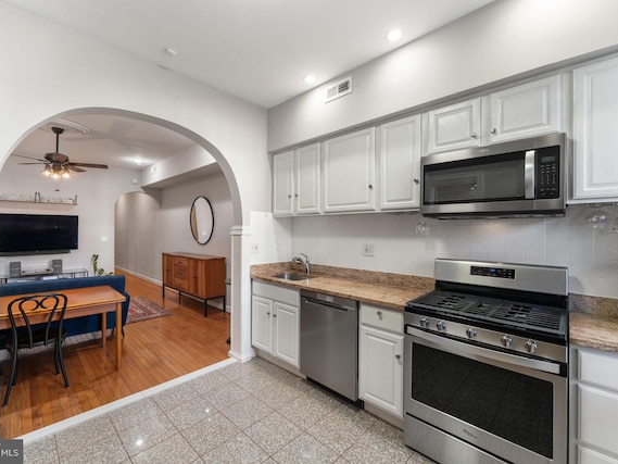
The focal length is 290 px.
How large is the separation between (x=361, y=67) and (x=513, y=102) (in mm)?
1205

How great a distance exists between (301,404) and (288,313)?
0.74 metres

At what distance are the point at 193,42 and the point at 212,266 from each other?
3.29 meters

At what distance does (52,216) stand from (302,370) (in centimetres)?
612

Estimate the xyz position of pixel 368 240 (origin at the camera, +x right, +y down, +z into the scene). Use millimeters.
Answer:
(576, 85, 2823)

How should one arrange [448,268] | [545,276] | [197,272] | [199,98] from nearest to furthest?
[545,276], [448,268], [199,98], [197,272]

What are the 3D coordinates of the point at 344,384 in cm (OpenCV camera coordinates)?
(28, 119, 226)

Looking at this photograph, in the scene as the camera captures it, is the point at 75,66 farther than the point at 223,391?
No

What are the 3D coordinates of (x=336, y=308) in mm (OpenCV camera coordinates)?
(212, 607, 2296)

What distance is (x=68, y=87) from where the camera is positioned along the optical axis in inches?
75.4

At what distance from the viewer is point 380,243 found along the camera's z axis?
273cm

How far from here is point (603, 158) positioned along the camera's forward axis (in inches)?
61.3

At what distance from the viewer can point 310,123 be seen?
2844 mm

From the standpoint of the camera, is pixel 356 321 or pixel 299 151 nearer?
pixel 356 321

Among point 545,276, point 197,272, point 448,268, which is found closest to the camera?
point 545,276

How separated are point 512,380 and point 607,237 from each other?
1048 mm

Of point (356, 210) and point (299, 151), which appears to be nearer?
point (356, 210)

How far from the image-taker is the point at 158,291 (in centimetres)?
623

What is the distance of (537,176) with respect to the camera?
1653mm

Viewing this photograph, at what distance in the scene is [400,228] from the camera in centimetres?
261

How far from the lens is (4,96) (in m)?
1.67

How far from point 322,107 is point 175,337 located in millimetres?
3278

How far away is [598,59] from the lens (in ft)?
5.21
